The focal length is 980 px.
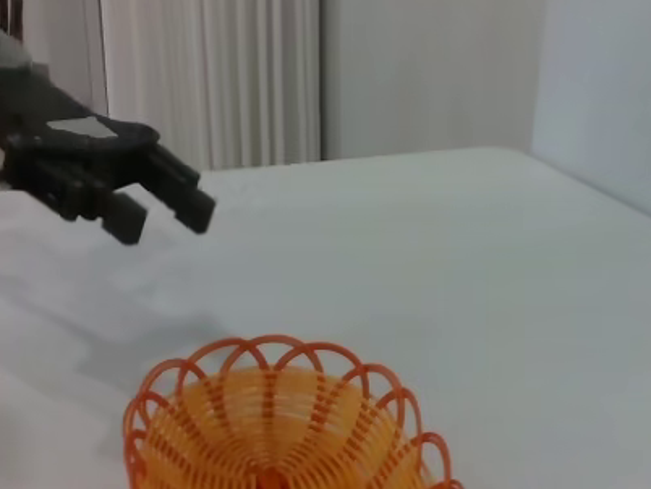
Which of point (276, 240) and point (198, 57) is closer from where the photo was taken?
point (276, 240)

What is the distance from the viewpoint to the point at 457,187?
84.8cm

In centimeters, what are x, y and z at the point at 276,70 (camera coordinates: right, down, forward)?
(-10.2, -36.1, 203.1)

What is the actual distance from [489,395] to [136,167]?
0.221 metres

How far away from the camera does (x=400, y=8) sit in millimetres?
1603

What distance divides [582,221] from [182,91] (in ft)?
4.467

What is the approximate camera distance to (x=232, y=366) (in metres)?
0.507

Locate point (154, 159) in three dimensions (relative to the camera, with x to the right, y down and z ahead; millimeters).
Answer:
(-90, -45, 515)

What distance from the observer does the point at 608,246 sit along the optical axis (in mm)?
716

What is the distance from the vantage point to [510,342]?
57.1cm

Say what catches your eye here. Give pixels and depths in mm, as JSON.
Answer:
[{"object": "basket", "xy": [287, 476], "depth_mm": 434}, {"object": "curtain", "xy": [206, 0], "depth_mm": 1934}]

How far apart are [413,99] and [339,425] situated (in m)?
1.187

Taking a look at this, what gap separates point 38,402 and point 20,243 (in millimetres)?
240

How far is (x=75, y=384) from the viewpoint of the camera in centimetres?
52.5

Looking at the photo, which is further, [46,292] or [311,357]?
[46,292]

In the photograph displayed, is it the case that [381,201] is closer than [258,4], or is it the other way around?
[381,201]

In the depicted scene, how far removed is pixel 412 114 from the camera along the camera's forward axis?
160.0cm

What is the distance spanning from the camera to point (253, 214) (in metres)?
0.781
